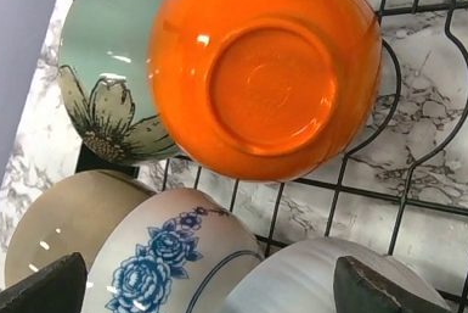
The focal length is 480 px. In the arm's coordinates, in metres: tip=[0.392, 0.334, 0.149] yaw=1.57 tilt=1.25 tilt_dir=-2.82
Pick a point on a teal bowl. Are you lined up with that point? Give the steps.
Teal bowl: at (103, 44)
Going straight down, the gripper lands at: (245, 272)
Gap right in the picture ~ -0.085 m
Gap up in the picture ~ 0.123 m
Picture right, in the arm's axes = (cos(yaw), sin(yaw)) = (cos(1.57), sin(1.57)) = (0.001, 1.000)
Picture up, in the arm's axes = (-sin(yaw), cos(yaw)) = (-1.000, 0.001)
Move = gap right * picture right + gap up * picture up = -0.085 * (0.001, 1.000) + 0.123 * (-1.000, 0.001) = (-0.123, -0.085) m
Target = tip + move = (0.392, 0.334) + (-0.123, -0.085) = (0.269, 0.249) m
Length of the move = sqrt((-0.123)**2 + (-0.085)**2) = 0.150 m
Lined up (within 0.02 m)? 0.150 >= 0.02, so no
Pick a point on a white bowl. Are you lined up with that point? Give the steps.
White bowl: at (165, 269)
Going straight down, the gripper lands at: (245, 272)
Gap right in the picture ~ -0.051 m
Gap up in the picture ~ 0.006 m
Picture right, in the arm's axes = (cos(yaw), sin(yaw)) = (cos(1.57), sin(1.57)) = (0.001, 1.000)
Picture up, in the arm's axes = (-sin(yaw), cos(yaw)) = (-1.000, 0.001)
Move = gap right * picture right + gap up * picture up = -0.051 * (0.001, 1.000) + 0.006 * (-1.000, 0.001) = (-0.006, -0.051) m
Target = tip + move = (0.392, 0.334) + (-0.006, -0.051) = (0.386, 0.283) m
Length of the move = sqrt((-0.006)**2 + (-0.051)**2) = 0.051 m
Lined up (within 0.02 m)? 0.051 >= 0.02, so no
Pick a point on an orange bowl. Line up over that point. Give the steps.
Orange bowl: at (265, 44)
Going straight down, the gripper lands at: (245, 272)
Gap right in the picture ~ 0.006 m
Gap up in the picture ~ 0.088 m
Picture right, in the arm's axes = (cos(yaw), sin(yaw)) = (cos(1.57), sin(1.57)) = (0.001, 1.000)
Picture up, in the arm's axes = (-sin(yaw), cos(yaw)) = (-1.000, 0.001)
Move = gap right * picture right + gap up * picture up = 0.006 * (0.001, 1.000) + 0.088 * (-1.000, 0.001) = (-0.088, 0.006) m
Target = tip + move = (0.392, 0.334) + (-0.088, 0.006) = (0.304, 0.340) m
Length of the move = sqrt((-0.088)**2 + 0.006**2) = 0.088 m
Already lined up (within 0.02 m)? 0.088 >= 0.02, so no
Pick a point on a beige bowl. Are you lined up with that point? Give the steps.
Beige bowl: at (73, 217)
Going straight down, the gripper lands at: (245, 272)
Gap right in the picture ~ -0.126 m
Gap up in the picture ~ 0.041 m
Picture right, in the arm's axes = (cos(yaw), sin(yaw)) = (cos(1.57), sin(1.57)) = (0.001, 1.000)
Picture up, in the arm's axes = (-sin(yaw), cos(yaw)) = (-1.000, 0.001)
Move = gap right * picture right + gap up * picture up = -0.126 * (0.001, 1.000) + 0.041 * (-1.000, 0.001) = (-0.041, -0.126) m
Target = tip + move = (0.392, 0.334) + (-0.041, -0.126) = (0.351, 0.208) m
Length of the move = sqrt((-0.041)**2 + (-0.126)**2) = 0.133 m
Lined up (within 0.02 m)? 0.133 >= 0.02, so no
